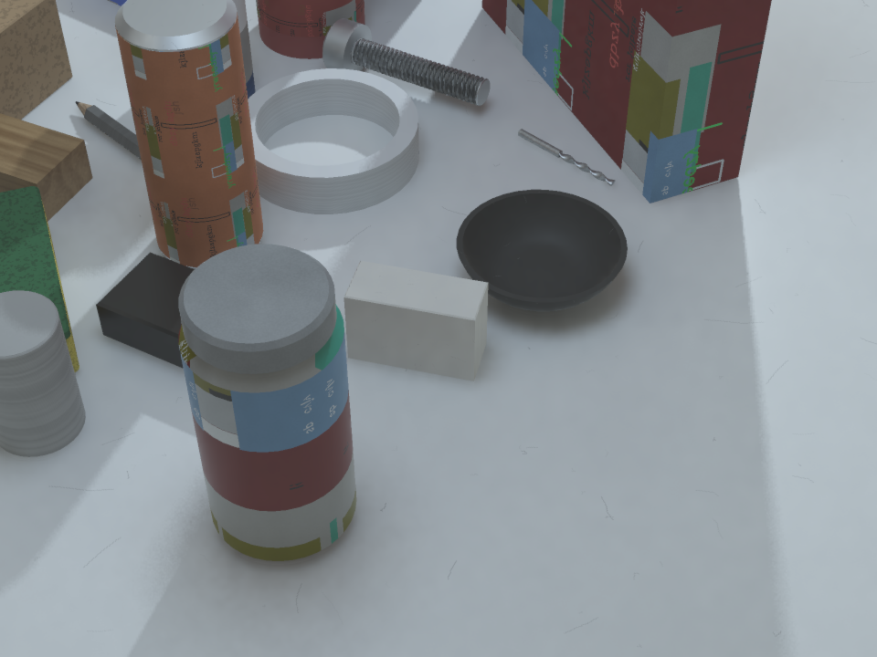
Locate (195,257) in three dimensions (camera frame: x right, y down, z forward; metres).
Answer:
(-0.118, -0.034, 0.675)

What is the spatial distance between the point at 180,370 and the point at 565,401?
17.6cm

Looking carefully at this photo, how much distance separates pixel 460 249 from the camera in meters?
0.660

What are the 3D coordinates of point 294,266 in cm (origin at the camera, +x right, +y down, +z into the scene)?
(-5.2, -2.2, 50.1)

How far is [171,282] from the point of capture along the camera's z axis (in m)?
0.646

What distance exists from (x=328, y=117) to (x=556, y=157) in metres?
0.130

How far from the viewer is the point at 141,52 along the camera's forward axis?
0.595 metres

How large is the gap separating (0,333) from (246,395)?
0.139m

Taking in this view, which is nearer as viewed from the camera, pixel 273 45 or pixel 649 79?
pixel 649 79

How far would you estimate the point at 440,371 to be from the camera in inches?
24.89

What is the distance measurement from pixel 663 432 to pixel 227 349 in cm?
22.1

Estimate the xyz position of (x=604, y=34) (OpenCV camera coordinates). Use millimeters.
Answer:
(85, -150, 711)

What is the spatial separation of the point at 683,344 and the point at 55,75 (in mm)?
388

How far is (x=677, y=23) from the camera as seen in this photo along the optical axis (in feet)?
2.112

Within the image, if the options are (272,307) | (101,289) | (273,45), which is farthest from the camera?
(273,45)

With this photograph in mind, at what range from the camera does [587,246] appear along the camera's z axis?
68.4 cm

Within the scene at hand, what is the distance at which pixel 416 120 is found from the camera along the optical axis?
0.731 metres

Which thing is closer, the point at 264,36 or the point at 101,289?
the point at 101,289

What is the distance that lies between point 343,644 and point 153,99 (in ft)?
0.824

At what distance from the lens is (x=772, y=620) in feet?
1.777

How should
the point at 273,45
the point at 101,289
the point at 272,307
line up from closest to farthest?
the point at 272,307, the point at 101,289, the point at 273,45

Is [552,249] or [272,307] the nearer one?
[272,307]

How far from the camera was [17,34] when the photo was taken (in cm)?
74.7
